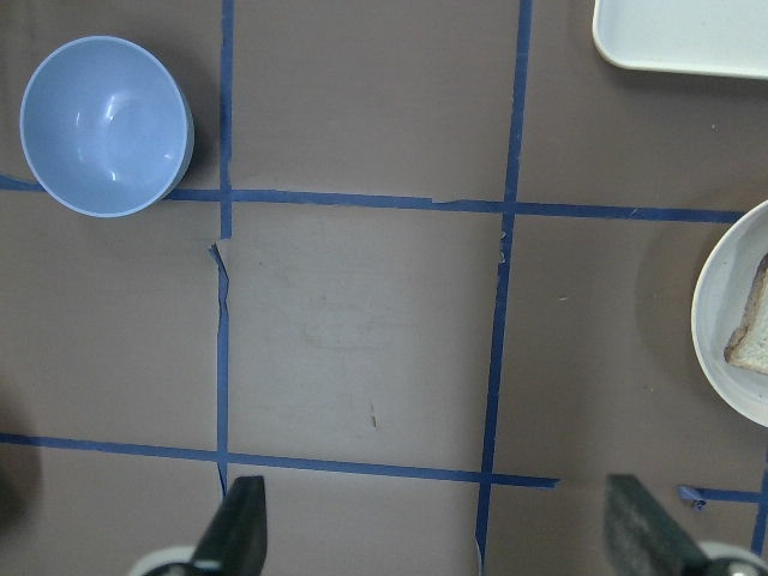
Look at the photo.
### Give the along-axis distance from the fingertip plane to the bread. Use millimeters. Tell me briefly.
285 millimeters more.

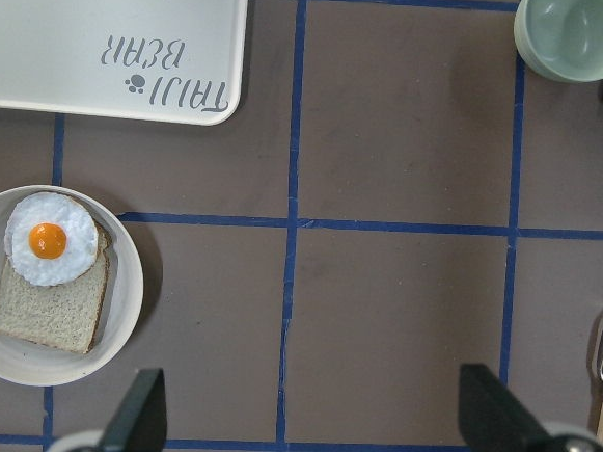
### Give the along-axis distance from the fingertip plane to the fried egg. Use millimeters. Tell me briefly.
307 millimeters more.

